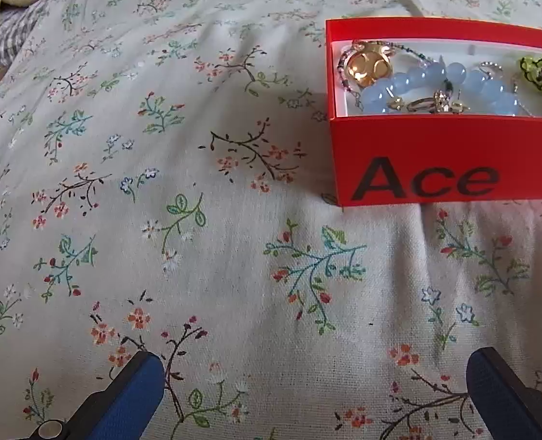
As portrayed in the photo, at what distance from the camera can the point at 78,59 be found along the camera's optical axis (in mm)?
311

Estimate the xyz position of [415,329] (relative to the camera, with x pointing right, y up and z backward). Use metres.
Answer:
(0.059, -0.045, -0.133)

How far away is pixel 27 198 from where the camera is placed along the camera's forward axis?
0.20 meters

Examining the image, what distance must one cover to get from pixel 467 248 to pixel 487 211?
0.078ft

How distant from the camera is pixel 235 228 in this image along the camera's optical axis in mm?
171

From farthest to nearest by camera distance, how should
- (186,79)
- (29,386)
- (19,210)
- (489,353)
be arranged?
(186,79), (19,210), (29,386), (489,353)

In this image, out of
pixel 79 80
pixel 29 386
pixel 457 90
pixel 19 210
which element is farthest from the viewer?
pixel 79 80

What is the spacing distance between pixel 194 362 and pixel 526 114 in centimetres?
19.5

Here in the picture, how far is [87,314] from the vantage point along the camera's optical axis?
0.500 feet

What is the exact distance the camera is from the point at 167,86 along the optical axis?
0.24 metres

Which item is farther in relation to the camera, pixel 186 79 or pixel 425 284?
pixel 186 79

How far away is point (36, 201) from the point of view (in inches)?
7.89

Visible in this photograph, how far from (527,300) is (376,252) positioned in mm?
75

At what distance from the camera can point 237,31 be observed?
0.928ft

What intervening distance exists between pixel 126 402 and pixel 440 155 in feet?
0.48

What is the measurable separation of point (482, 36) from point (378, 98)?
89 millimetres

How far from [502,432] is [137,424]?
10.2cm

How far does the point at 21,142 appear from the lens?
0.809 feet

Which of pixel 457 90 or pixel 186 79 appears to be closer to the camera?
pixel 457 90

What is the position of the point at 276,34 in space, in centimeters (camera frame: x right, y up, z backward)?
(0.0, 15.2, -26.5)

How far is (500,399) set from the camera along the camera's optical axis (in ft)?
0.23

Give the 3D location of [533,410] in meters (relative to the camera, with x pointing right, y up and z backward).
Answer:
(0.061, -0.045, -0.058)
